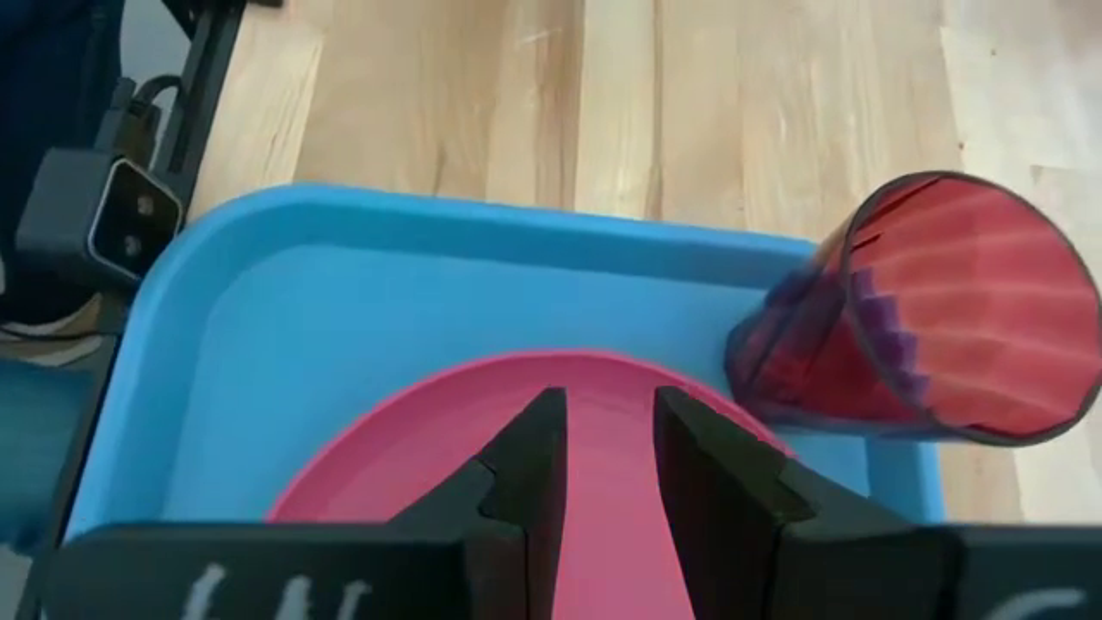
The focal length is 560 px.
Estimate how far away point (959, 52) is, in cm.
35.3
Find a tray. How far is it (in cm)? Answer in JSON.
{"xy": [331, 291], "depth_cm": 25.3}
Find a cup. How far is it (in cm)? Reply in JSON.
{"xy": [923, 338], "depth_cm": 21.8}
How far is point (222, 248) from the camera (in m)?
0.241
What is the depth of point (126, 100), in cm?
23.0
